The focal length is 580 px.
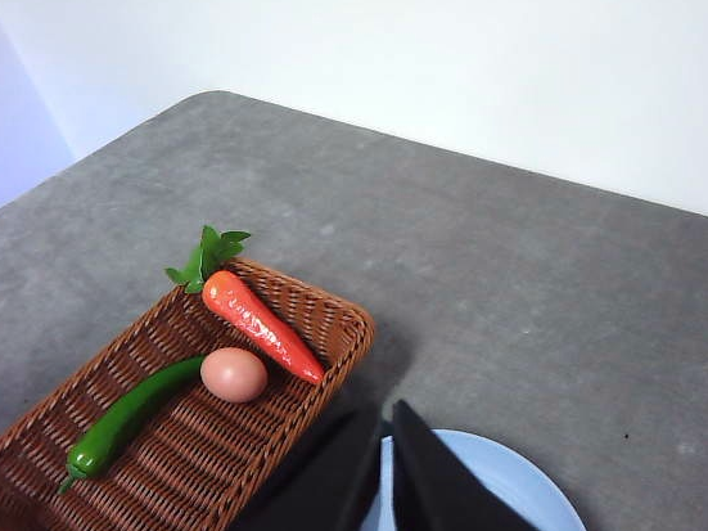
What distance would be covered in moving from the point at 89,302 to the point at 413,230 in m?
0.358

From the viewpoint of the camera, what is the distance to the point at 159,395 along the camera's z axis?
19.05 inches

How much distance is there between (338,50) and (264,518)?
2.532ft

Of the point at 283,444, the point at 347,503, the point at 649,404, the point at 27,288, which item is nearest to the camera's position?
the point at 347,503

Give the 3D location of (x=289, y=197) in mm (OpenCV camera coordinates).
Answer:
(-80, -86, 735)

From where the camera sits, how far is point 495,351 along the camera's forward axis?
0.509 meters

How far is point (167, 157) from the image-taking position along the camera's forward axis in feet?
2.799

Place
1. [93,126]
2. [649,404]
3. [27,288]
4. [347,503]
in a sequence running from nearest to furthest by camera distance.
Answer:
[347,503] < [649,404] < [27,288] < [93,126]

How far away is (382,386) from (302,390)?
6.8cm

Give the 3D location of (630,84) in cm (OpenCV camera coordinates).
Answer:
(27.2, -17.9, 56.4)

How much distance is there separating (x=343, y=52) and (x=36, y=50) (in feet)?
2.828

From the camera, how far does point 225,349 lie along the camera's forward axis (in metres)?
0.492

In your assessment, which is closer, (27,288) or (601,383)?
(601,383)

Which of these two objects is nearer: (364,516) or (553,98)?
(364,516)

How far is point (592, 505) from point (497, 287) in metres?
0.226

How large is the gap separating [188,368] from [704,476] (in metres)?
0.410

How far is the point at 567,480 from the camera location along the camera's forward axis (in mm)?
412

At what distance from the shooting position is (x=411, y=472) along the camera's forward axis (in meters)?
0.087

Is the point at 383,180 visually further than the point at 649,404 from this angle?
Yes

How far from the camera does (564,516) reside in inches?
14.45

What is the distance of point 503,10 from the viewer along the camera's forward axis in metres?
0.603

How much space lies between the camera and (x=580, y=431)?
439 mm

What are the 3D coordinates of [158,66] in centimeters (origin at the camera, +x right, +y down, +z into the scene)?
(-34.3, -35.1, 105.3)
